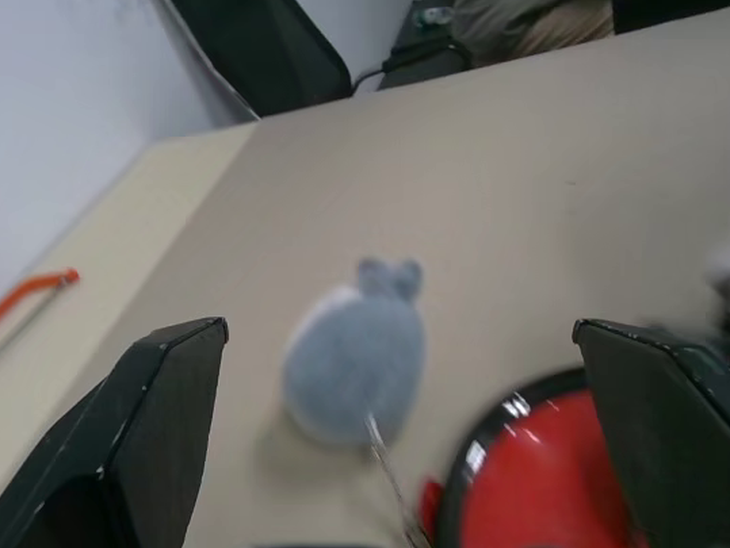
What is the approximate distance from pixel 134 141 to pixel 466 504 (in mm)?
759

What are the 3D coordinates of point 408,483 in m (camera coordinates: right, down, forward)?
(0.021, 0.101, 0.254)

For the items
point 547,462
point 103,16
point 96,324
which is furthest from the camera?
point 103,16

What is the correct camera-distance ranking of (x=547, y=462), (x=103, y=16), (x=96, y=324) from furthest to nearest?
(x=103, y=16) → (x=96, y=324) → (x=547, y=462)

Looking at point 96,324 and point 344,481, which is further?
point 96,324

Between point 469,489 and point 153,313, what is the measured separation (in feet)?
1.06

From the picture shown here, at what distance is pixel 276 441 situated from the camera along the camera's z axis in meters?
0.29

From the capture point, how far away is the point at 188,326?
9.4 cm

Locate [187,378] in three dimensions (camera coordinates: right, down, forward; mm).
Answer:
(-28, 16, 82)

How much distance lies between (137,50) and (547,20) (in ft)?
2.41

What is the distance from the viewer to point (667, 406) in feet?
0.25

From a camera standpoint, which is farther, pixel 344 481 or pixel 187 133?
pixel 187 133

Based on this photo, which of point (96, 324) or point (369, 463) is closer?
point (369, 463)

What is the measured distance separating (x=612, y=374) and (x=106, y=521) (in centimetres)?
8.0

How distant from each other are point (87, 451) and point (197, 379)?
28 mm

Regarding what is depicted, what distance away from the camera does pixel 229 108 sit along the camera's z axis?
97.2 cm

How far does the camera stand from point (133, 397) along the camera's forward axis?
0.07m

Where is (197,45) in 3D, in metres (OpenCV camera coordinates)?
(-0.286, -0.390, 0.911)

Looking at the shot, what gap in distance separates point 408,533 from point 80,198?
659mm

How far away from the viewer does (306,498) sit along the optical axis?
0.26m

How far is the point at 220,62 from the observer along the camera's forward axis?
905mm

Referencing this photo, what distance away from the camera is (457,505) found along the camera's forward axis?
8.92 inches

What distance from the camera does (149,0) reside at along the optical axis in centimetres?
83.9
